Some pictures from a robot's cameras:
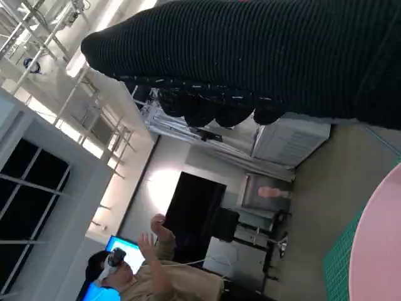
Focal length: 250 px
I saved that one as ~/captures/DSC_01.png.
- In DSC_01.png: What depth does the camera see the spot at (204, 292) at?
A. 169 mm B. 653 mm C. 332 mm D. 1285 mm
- D.
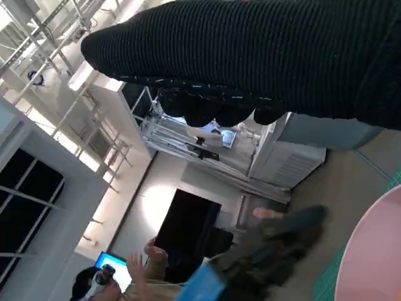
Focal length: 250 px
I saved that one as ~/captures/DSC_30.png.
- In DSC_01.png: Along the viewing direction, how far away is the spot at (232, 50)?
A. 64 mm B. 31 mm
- A.
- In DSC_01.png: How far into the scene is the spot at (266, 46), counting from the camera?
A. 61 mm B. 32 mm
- A.
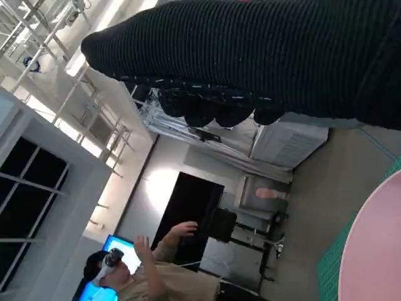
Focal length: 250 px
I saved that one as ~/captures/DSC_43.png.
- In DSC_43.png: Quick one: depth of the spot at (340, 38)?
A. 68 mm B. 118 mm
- A.
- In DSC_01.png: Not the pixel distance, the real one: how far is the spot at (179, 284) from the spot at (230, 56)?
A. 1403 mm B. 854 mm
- A.
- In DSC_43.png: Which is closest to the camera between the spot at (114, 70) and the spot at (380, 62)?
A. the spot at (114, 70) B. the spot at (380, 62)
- B.
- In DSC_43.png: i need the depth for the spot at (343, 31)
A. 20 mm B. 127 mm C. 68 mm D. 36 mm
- C.
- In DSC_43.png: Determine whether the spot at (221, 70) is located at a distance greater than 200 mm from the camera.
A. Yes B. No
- B.
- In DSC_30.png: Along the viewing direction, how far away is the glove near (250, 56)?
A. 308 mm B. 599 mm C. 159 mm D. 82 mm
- D.
